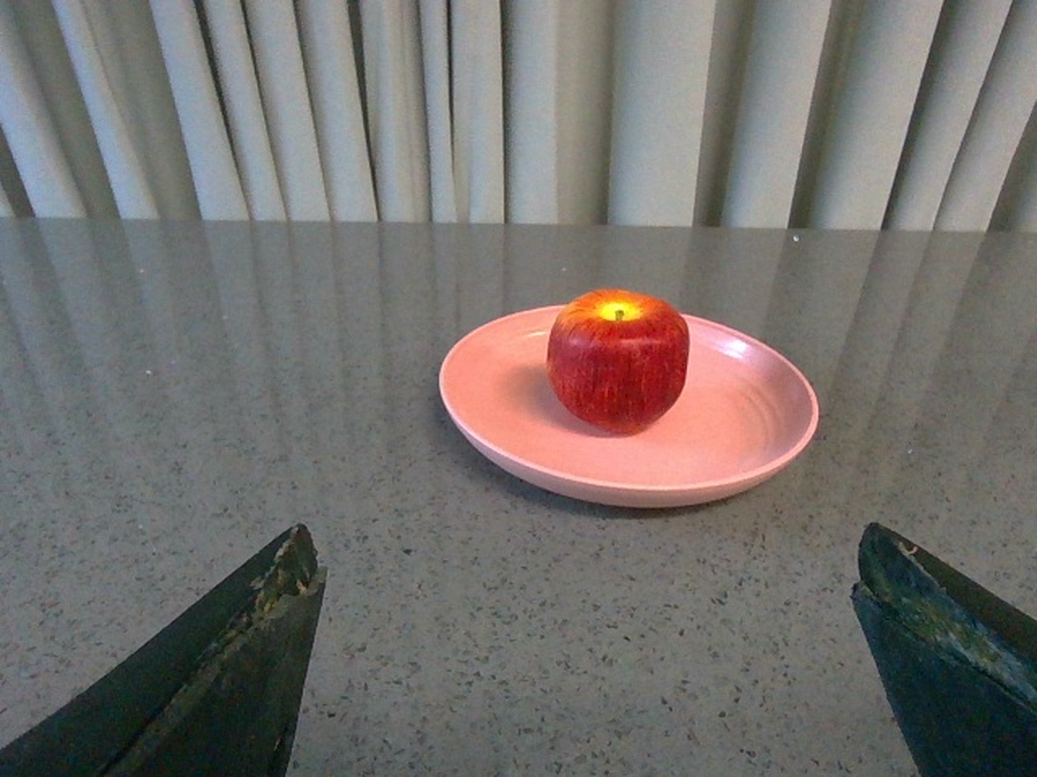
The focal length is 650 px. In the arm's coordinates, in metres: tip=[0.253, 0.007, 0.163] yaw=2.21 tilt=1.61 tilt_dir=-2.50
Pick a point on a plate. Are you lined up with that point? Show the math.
Plate: at (742, 416)
Going straight down, the gripper lands: below the image
Error right in the image ≈ 0.116 m
Error up in the image ≈ 0.224 m
Image right, in the arm's axes = (cos(yaw), sin(yaw)) = (cos(2.21), sin(2.21)) = (-0.597, 0.803)
Image up, in the arm's axes = (-sin(yaw), cos(yaw)) = (-0.803, -0.597)
Move = error right × image right + error up × image up = 0.116 × (-0.597, 0.803) + 0.224 × (-0.803, -0.597) = (-0.249, -0.041) m
Goal = tip + move = (0.253, 0.007) + (-0.249, -0.041) = (0.004, -0.034) m
Length of the move = √((-0.249)² + (-0.041)²) = 0.252 m
Lined up (within 0.02 m)? 0.252 ≥ 0.02, so no
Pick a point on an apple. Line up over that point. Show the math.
Apple: at (618, 343)
Going straight down, the gripper lands: below the image
Error right in the image ≈ 0.039 m
Error up in the image ≈ 0.197 m
Image right, in the arm's axes = (cos(yaw), sin(yaw)) = (cos(2.21), sin(2.21)) = (-0.597, 0.803)
Image up, in the arm's axes = (-sin(yaw), cos(yaw)) = (-0.803, -0.597)
Move = error right × image right + error up × image up = 0.039 × (-0.597, 0.803) + 0.197 × (-0.803, -0.597) = (-0.181, -0.086) m
Goal = tip + move = (0.253, 0.007) + (-0.181, -0.086) = (0.072, -0.079) m
Length of the move = √((-0.181)² + (-0.086)²) = 0.200 m
Lined up before the move (within 0.02 m)? 0.200 ≥ 0.02, so no
